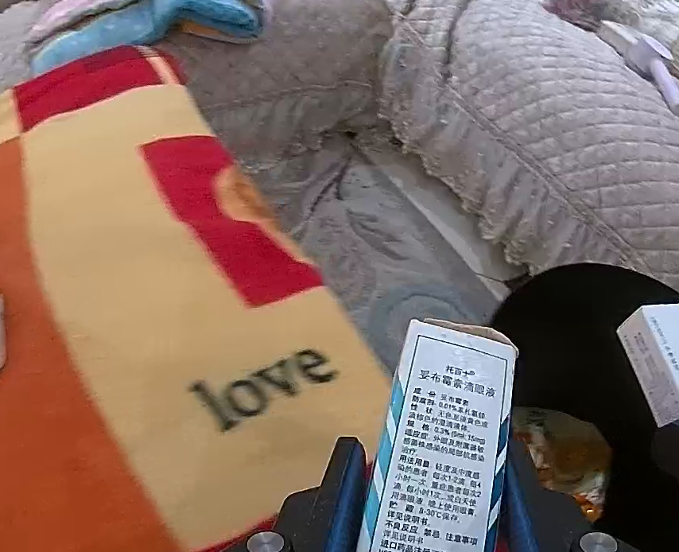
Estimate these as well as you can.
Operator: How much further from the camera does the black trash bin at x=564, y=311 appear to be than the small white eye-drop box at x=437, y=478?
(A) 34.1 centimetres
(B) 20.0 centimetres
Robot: (B)
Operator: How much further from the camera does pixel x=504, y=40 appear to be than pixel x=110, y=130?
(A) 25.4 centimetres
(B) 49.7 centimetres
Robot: (B)
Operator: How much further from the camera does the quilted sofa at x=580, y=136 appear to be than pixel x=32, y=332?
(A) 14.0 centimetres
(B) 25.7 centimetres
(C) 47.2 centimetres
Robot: (C)
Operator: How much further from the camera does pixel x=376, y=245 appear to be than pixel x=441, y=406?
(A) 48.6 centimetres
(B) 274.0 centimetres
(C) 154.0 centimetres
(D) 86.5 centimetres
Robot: (D)
